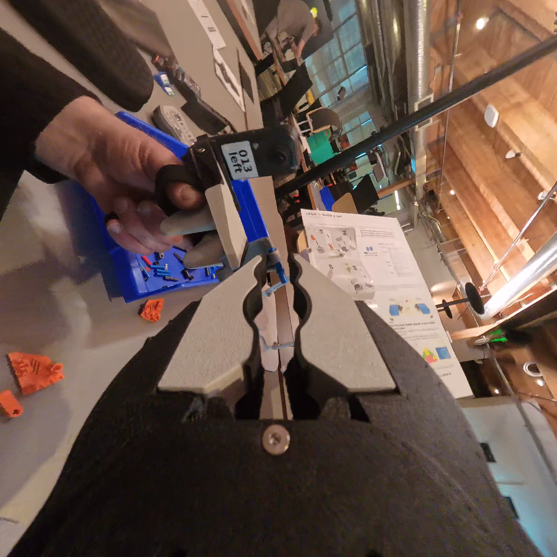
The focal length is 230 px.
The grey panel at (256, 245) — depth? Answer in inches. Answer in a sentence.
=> Along the camera's viewing axis, the grey panel at (256, 245) is 6.1 inches out.
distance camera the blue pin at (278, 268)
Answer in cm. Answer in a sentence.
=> The blue pin at (278, 268) lies at roughly 14.8 centimetres from the camera.
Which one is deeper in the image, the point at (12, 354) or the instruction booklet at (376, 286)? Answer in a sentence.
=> Between the instruction booklet at (376, 286) and the point at (12, 354), the object deeper in the scene is the instruction booklet at (376, 286).
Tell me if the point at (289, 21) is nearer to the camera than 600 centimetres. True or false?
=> True
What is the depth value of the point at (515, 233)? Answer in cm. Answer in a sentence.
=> In this image, the depth of the point at (515, 233) is roughly 393.0 centimetres.
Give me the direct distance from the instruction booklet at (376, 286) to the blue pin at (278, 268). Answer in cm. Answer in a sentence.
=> The instruction booklet at (376, 286) and the blue pin at (278, 268) are 41.9 centimetres apart.
